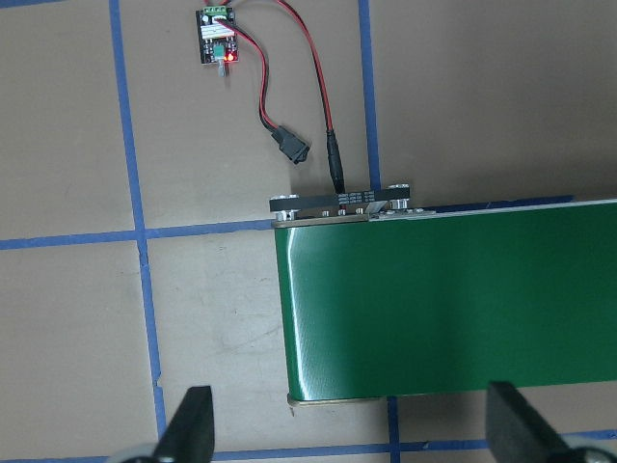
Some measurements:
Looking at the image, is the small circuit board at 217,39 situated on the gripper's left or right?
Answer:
Left
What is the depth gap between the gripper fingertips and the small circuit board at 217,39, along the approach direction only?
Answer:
Approx. 11.3 in
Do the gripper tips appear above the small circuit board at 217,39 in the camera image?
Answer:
No
